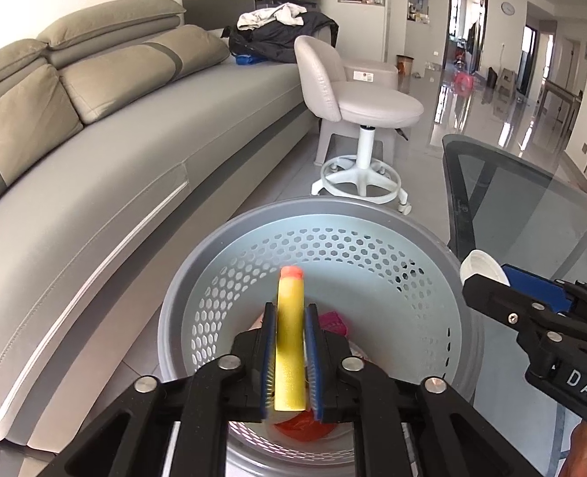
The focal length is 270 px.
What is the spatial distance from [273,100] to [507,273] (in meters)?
0.716

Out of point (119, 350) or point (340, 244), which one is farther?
point (119, 350)

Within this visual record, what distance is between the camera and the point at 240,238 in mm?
270

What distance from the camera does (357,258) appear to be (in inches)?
12.27

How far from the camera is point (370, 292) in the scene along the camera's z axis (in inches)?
12.95

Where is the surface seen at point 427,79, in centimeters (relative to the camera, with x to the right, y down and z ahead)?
(195.8, -233.0, 310.0)

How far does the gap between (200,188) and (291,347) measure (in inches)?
21.04

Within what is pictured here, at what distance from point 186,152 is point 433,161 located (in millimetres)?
1280

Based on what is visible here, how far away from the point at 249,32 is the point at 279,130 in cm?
51.7

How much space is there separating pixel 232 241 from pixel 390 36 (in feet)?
12.930

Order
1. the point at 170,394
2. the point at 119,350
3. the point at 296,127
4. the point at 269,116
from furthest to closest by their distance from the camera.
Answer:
the point at 296,127, the point at 269,116, the point at 119,350, the point at 170,394

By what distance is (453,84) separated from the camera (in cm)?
318.0

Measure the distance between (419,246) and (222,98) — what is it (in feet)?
1.712

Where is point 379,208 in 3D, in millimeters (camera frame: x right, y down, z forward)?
(88, -30, 264)

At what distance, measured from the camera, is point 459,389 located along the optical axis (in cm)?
13.4

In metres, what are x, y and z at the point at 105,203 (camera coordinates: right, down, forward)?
(-0.270, -0.051, 0.318)

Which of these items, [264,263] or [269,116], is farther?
[269,116]

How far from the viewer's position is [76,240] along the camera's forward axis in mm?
280

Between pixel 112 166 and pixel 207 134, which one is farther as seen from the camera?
pixel 207 134

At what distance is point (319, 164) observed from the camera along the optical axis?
116.5 centimetres

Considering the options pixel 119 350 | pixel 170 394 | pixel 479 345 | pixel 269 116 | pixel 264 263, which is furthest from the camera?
pixel 269 116

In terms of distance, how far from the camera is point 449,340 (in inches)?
7.58

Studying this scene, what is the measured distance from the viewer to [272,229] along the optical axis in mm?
287
